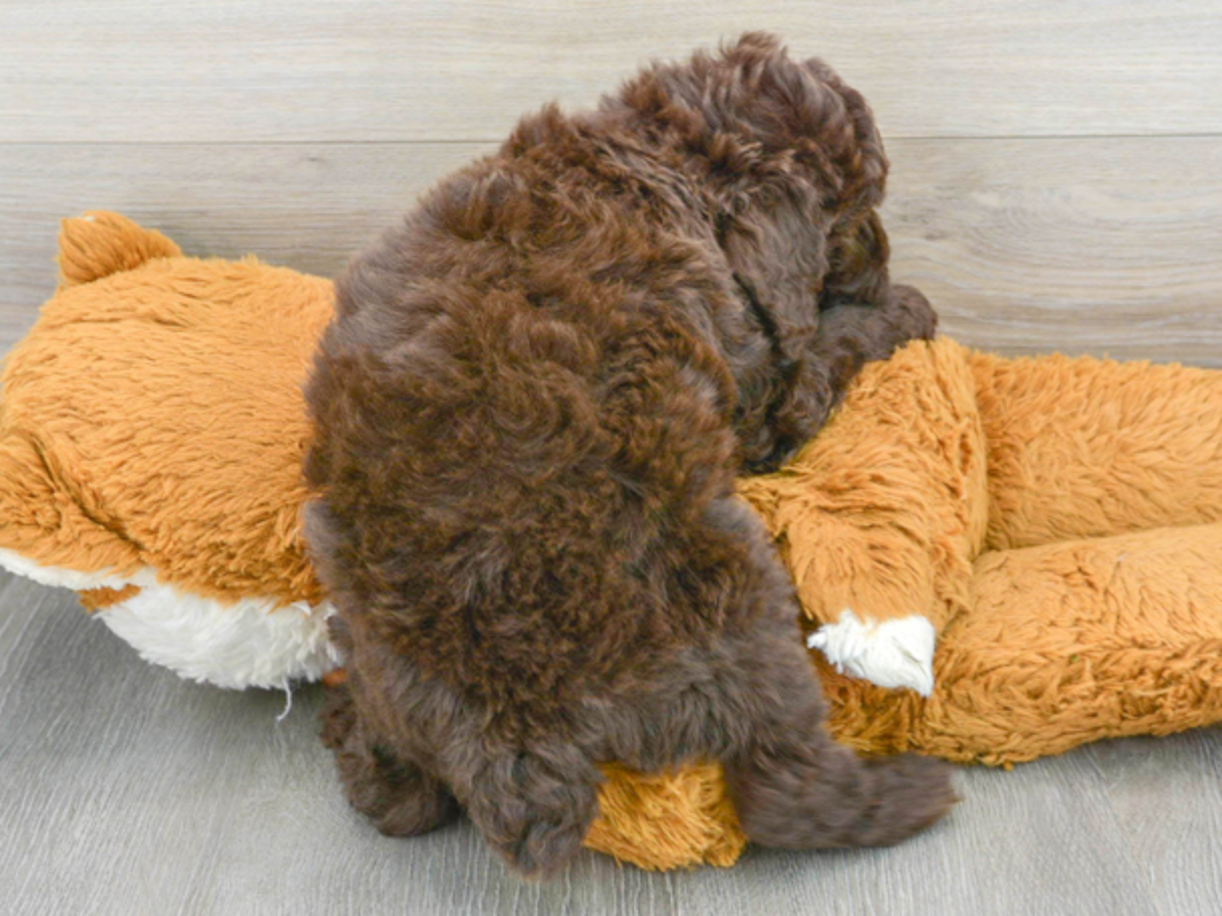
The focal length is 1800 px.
Of the pair the spot at pixel 1208,405 and the stuffed fox toy seen at 874,528, the one farther out is the spot at pixel 1208,405.
The stuffed fox toy seen at 874,528 lies at a distance from the brown curly puppy seen at 602,464 of about four inches.
Ranking the spot at pixel 230,464 and the brown curly puppy seen at 602,464 by depth, the farther comes out as the spot at pixel 230,464.
Of the spot at pixel 27,679 and the spot at pixel 717,204, the more remote from the camera is the spot at pixel 27,679.
